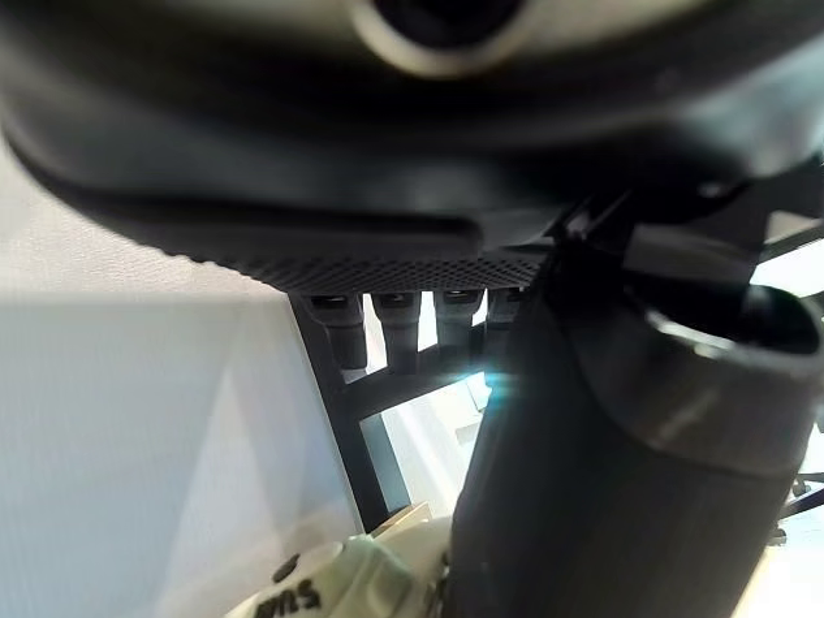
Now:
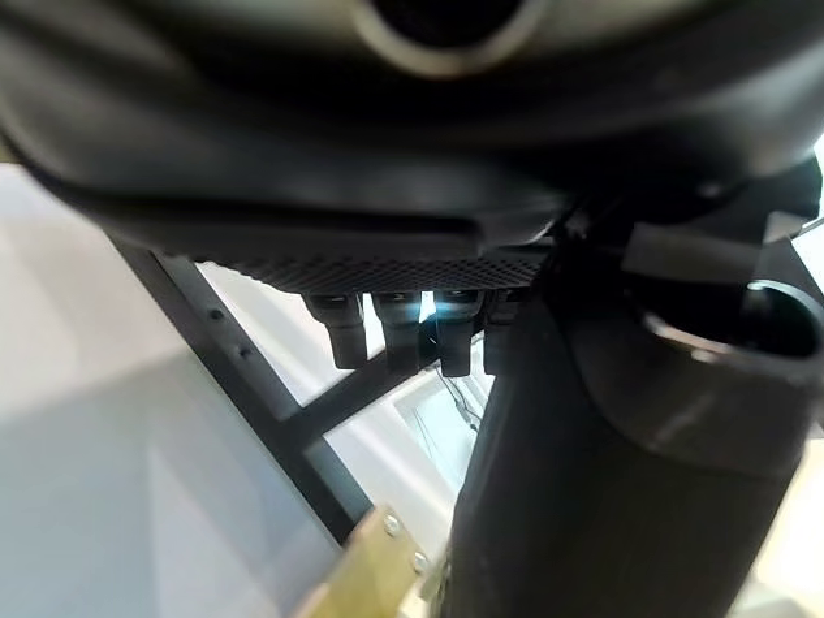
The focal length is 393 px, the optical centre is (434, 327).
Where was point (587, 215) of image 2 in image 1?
on the gripper
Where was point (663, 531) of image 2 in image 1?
on the gripper
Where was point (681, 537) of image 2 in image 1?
on the gripper
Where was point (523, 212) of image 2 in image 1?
on the gripper
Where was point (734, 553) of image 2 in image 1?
on the gripper
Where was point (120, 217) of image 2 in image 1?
on the gripper
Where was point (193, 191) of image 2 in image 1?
on the gripper
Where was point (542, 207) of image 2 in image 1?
on the gripper
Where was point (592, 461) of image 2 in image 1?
on the gripper
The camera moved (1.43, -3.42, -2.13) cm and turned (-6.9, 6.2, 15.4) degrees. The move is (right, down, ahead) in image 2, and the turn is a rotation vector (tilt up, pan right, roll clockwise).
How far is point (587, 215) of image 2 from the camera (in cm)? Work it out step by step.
In image 1: it moves with the camera, so can't triangulate
Depth ≈ 6.1 cm
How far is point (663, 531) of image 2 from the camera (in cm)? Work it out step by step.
In image 1: it moves with the camera, so can't triangulate
Depth ≈ 6.0 cm
